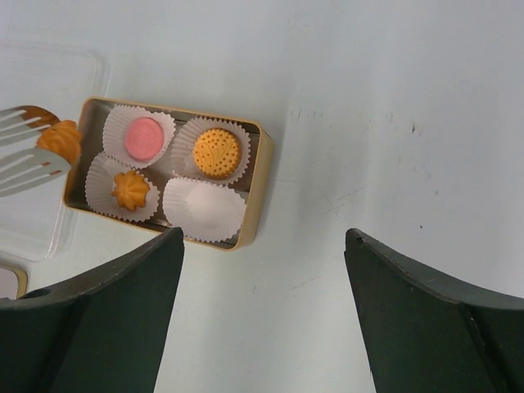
**A hand reaching in from which edge of the photo is less likely to knock the pink cookie located at (144, 135), left or right?**
right

**Should the camera swing right or left to bring the pink cookie located at (144, 135) toward the centre of the view?**
left

